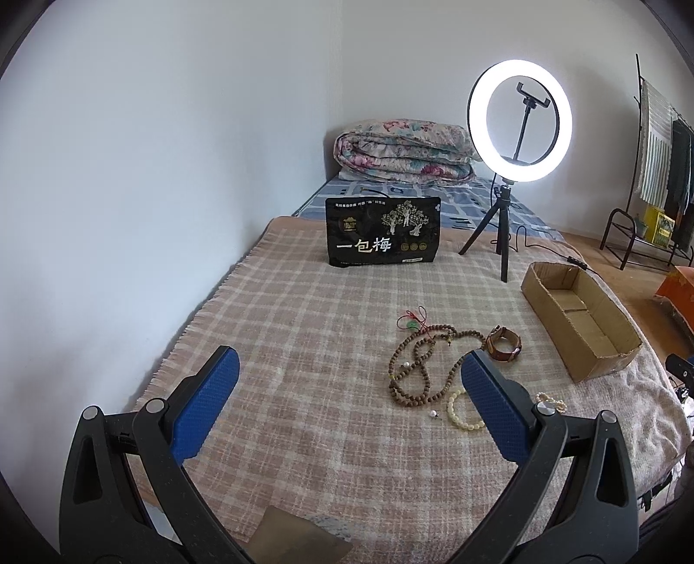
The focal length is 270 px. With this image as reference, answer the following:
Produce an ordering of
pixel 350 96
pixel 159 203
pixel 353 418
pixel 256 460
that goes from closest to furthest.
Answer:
pixel 256 460 → pixel 353 418 → pixel 159 203 → pixel 350 96

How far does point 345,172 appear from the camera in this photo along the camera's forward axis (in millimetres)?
1258

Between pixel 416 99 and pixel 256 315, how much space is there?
1611 millimetres

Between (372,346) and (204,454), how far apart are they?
0.266 metres

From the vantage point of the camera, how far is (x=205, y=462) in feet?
0.681

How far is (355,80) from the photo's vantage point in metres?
1.373

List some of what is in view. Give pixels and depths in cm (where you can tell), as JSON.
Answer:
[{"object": "black tripod", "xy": [504, 218], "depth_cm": 49.3}, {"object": "black snack bag", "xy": [384, 232], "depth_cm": 53.0}, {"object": "green charm", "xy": [412, 323], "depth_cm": 40.5}, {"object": "long brown bead necklace", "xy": [417, 369]}, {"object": "cream bead bracelet", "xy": [462, 412]}, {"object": "open cardboard box", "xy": [581, 321]}]

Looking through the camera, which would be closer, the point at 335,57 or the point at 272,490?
the point at 272,490

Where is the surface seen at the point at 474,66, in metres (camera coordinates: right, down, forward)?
(0.807, -1.320, 1.174)

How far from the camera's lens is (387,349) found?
0.362 metres

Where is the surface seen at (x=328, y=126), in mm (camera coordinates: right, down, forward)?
(-98, -744, 1205)

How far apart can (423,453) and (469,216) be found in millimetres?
855

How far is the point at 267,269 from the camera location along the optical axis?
54.0 centimetres

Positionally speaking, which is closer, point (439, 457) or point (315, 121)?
point (439, 457)

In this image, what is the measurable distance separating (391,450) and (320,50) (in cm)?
139.2

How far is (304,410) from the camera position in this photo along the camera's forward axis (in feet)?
0.924

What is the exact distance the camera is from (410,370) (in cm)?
33.0

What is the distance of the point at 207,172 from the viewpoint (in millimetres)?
430
